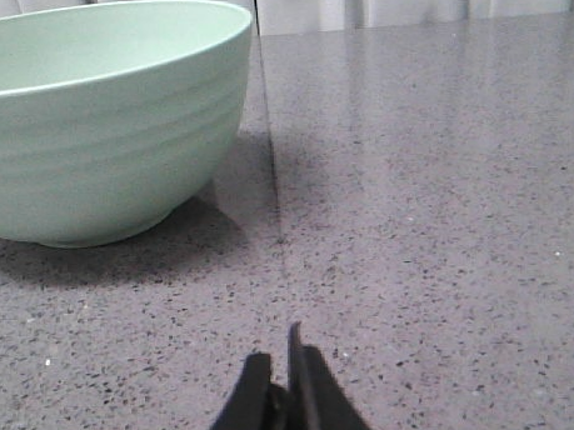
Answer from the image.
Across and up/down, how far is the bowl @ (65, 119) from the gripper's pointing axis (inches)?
left: 3.2 inches; up: 1.1 inches
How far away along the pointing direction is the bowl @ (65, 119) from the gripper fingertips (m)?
0.133 meters
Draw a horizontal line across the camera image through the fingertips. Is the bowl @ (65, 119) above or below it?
above
